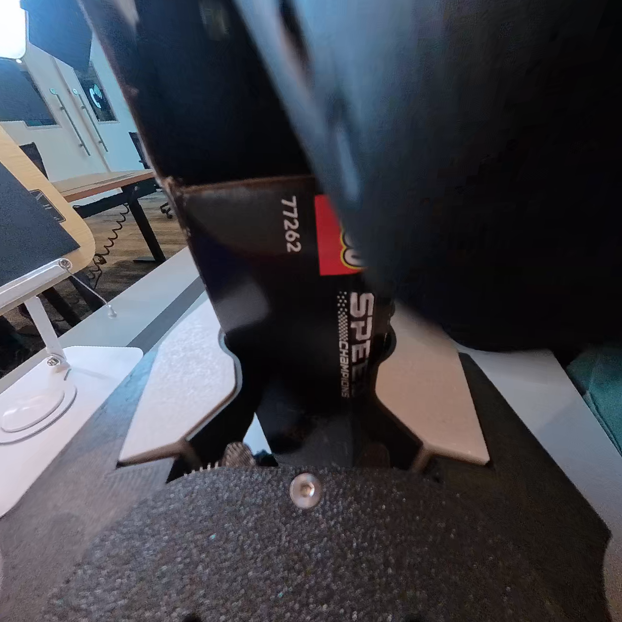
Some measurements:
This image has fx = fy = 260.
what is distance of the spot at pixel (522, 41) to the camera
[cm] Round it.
4

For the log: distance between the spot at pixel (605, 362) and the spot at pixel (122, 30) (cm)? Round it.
41

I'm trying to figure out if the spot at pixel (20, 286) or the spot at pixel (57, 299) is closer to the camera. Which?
spot at pixel (20, 286)

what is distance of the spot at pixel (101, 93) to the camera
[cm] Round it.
433

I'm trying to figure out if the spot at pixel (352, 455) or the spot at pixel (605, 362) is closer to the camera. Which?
spot at pixel (352, 455)

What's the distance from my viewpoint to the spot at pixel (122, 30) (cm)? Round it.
5

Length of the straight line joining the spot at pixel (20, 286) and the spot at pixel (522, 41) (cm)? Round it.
39

